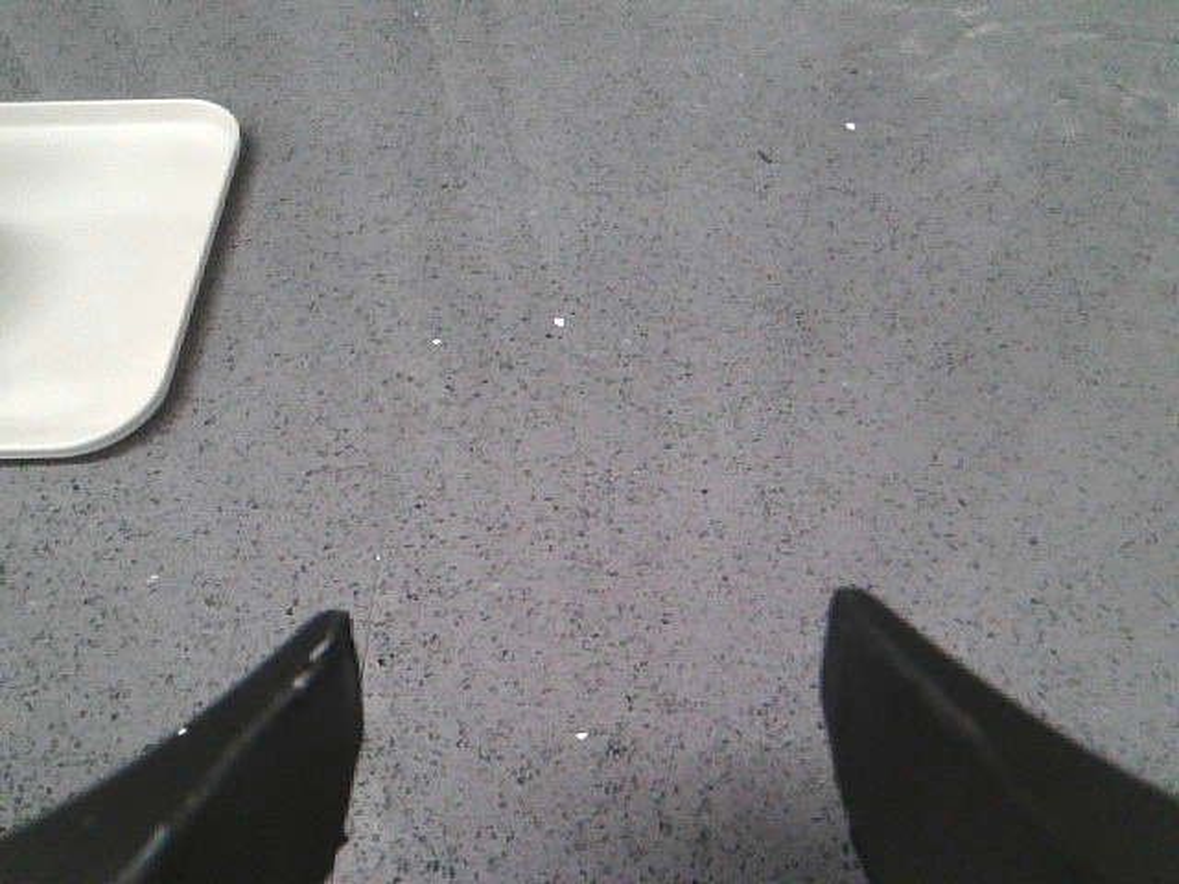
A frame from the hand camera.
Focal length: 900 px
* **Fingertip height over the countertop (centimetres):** 17.8
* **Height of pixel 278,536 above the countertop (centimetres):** 0.0
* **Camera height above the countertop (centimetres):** 29.0
